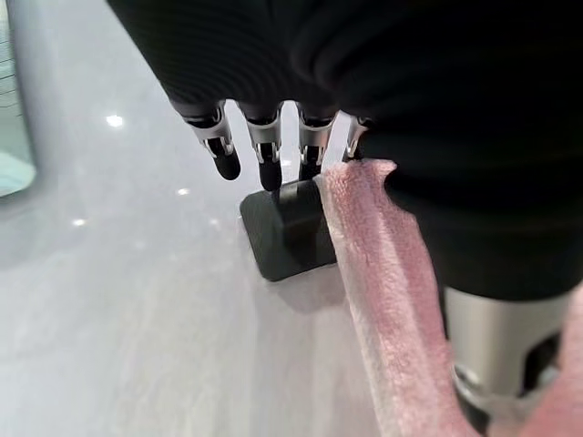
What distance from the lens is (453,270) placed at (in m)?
0.06

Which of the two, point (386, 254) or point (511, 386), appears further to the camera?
point (386, 254)

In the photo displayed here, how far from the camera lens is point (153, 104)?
8.76 inches

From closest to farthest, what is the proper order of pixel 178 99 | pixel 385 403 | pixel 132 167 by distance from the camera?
pixel 178 99
pixel 385 403
pixel 132 167

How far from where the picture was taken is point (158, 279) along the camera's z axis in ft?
0.63

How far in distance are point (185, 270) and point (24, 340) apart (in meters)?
0.11

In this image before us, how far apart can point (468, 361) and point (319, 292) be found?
12.4 centimetres

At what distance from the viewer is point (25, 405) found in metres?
0.17

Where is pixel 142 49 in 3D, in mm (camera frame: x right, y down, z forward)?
(-40, -48, 73)

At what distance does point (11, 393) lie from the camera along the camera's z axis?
0.17 metres

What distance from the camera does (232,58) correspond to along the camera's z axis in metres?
0.07

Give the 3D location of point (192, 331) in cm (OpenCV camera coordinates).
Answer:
(-6.9, 6.3, 18.5)

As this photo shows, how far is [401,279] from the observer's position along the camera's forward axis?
0.17 metres

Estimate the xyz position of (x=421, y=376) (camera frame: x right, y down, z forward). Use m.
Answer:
(0.067, 0.077, 0.156)

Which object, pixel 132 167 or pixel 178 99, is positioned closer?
pixel 178 99

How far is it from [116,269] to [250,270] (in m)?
0.09

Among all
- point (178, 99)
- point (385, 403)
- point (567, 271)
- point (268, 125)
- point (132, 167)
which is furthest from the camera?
point (132, 167)

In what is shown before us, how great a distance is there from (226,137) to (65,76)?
0.19 metres

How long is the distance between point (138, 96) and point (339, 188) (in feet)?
0.58

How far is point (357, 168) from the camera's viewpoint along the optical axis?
0.563ft

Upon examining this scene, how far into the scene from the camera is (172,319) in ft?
0.61

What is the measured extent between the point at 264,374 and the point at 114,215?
15.1 centimetres

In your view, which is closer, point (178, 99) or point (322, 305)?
point (178, 99)
